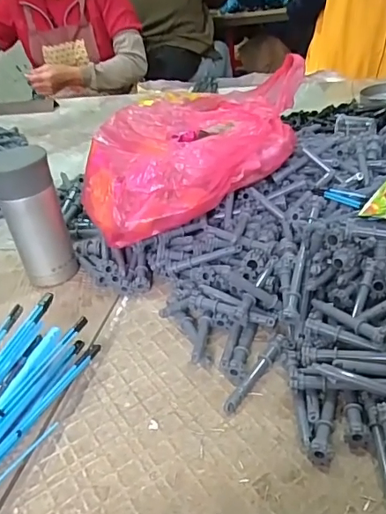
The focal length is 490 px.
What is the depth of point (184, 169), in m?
0.606
